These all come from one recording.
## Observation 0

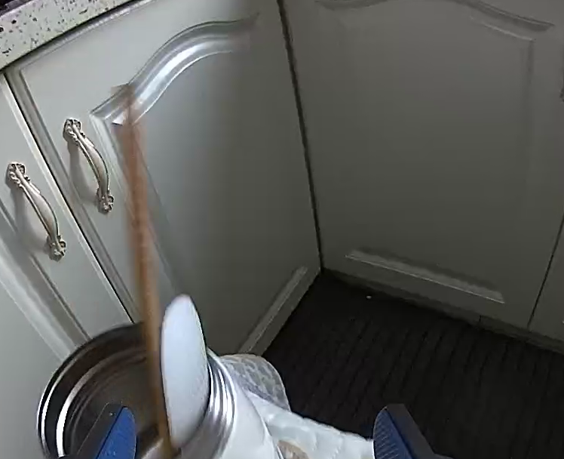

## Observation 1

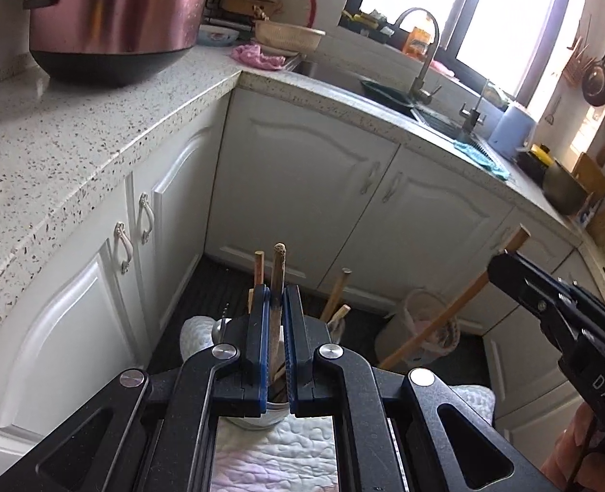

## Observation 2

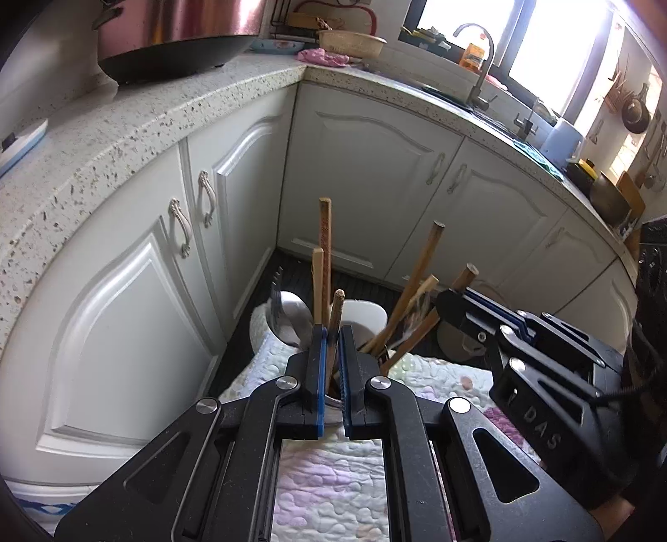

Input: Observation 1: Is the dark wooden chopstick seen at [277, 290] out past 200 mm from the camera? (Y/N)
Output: N
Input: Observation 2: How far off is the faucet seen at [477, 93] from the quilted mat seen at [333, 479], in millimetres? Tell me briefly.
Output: roughly 1224 mm
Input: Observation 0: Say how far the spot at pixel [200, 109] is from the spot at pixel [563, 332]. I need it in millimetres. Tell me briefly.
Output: Roughly 742 mm.
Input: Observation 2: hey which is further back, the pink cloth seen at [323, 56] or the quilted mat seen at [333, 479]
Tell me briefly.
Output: Looks like the pink cloth.
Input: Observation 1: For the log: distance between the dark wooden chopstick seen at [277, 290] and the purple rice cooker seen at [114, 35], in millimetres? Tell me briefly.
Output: Best guess: 421 mm.
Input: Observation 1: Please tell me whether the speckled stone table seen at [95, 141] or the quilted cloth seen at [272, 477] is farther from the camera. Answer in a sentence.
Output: The quilted cloth is further.
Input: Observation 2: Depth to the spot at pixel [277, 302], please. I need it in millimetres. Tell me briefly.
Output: About 192 mm.
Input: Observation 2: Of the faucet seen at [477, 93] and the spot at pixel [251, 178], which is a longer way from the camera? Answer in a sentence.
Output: The faucet seen at [477, 93] is the farther one.
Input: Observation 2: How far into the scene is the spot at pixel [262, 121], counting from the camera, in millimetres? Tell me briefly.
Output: 448 mm or so.
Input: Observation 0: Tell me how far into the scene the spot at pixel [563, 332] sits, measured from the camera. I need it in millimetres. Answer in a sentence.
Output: It's about 755 mm away.
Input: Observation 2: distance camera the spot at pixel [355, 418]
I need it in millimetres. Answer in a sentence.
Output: The depth is 68 mm.
